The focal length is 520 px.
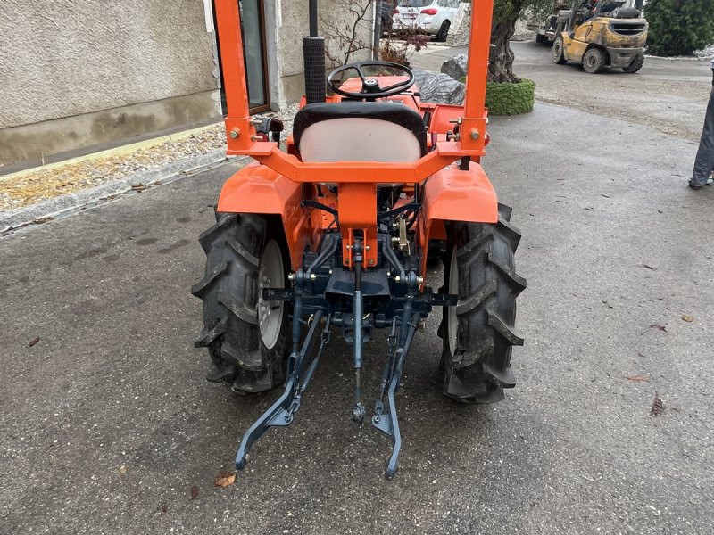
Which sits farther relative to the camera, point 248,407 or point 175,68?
point 175,68

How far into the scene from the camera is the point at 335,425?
7.75ft

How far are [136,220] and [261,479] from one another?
3.24 meters

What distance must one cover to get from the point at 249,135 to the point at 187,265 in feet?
6.59

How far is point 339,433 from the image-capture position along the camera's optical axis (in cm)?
232

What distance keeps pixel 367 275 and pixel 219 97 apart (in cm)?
592

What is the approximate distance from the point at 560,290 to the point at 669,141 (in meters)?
5.46

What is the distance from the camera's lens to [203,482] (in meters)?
2.06

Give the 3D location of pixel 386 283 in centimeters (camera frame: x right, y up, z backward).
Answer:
(12, -7, -221)

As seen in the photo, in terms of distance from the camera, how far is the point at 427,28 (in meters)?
18.8

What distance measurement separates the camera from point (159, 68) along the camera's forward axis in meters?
6.30

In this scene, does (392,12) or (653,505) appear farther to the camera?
(392,12)

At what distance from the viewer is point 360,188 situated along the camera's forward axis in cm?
209

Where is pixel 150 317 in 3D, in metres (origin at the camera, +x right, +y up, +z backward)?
(-1.28, -0.31, -3.19)

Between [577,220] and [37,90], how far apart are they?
5.42 meters

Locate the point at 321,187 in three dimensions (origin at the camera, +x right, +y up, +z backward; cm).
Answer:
(-22, 50, -322)

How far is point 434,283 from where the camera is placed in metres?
3.62

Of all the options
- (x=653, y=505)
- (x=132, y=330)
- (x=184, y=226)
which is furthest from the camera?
(x=184, y=226)

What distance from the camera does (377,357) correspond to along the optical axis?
285 cm

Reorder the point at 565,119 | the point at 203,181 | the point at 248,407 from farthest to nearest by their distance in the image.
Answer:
the point at 565,119, the point at 203,181, the point at 248,407

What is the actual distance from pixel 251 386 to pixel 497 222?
1.29 m

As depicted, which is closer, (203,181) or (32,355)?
(32,355)

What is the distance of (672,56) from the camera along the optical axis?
1744cm
